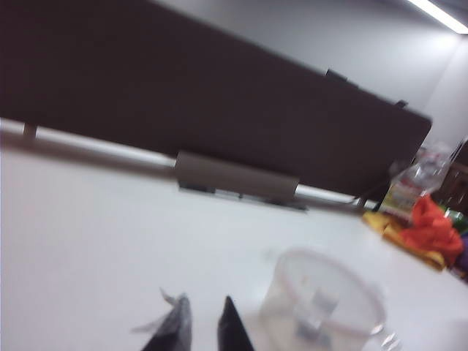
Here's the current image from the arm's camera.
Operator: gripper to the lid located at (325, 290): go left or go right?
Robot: The answer is right.
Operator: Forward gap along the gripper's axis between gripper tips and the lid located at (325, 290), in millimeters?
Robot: Estimated 286 mm.
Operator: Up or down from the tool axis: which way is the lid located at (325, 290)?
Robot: Move the gripper down.
